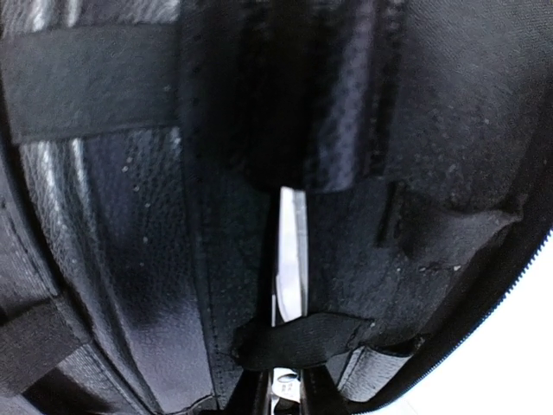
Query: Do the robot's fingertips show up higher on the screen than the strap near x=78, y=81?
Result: No.
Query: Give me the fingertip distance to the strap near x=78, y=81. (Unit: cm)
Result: Around 9.9 centimeters, I'd say.
